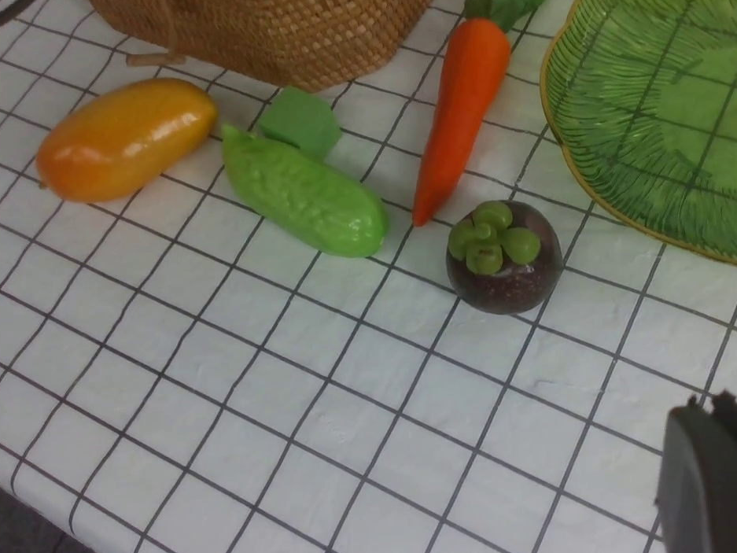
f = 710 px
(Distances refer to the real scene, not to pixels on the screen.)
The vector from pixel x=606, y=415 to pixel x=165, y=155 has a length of 32.5 cm.
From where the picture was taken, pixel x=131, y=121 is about 47.6 cm away.
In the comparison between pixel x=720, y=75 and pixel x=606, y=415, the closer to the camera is pixel x=606, y=415.
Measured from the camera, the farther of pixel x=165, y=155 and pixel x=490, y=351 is pixel x=165, y=155.
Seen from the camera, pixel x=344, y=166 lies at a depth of 48.3 cm.
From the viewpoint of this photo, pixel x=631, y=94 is 45.4 cm away.
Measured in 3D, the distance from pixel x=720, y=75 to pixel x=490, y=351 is 23.7 cm.
